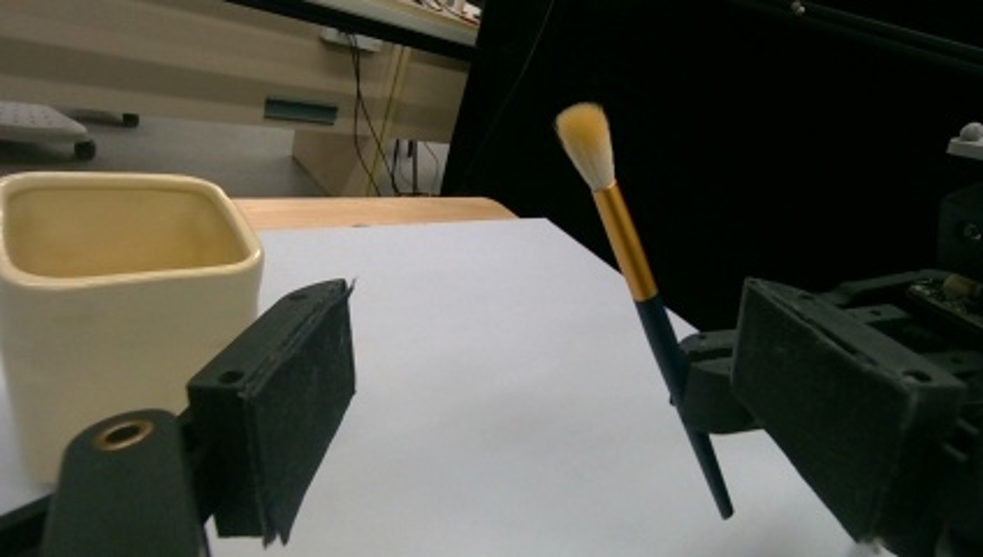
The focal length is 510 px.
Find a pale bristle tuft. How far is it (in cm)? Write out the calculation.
Location: (583, 121)
Edges: (573, 108), (611, 185)
Span in the image = √((611 − 573)² + (185 − 108)²) = 86 px
Actual span ≈ 2.1 cm
Depth = focal length × actual span ÷ span in the image = 510 × 2.1 ÷ 86 = 12.5 cm
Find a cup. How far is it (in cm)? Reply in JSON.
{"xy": [130, 249], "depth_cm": 23.4}
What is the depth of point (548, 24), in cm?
135.5
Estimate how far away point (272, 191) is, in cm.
175.5
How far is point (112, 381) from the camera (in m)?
0.184
